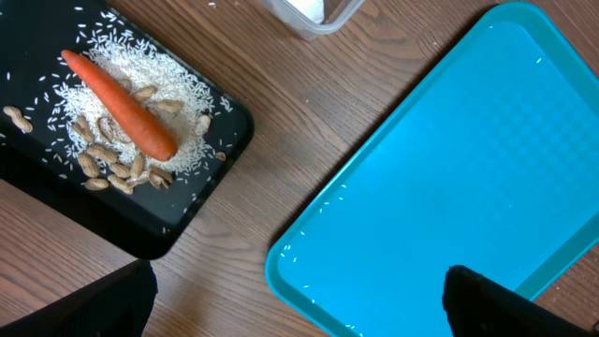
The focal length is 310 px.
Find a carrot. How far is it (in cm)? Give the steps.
Position in the image: (151, 136)
Edges: (71, 52), (170, 158)
Span in pixels = sqrt((170 - 71)^2 + (158 - 52)^2) = 145 px
Physical span ≈ 13.4 cm
Distance = focal length * physical span / span in pixels = 310 * 13.4 / 145 = 28.6 cm
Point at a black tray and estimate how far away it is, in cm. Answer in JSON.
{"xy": [140, 220], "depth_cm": 32.8}
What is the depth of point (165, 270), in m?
0.35
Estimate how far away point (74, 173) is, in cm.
30.9
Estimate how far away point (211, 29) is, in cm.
29.6
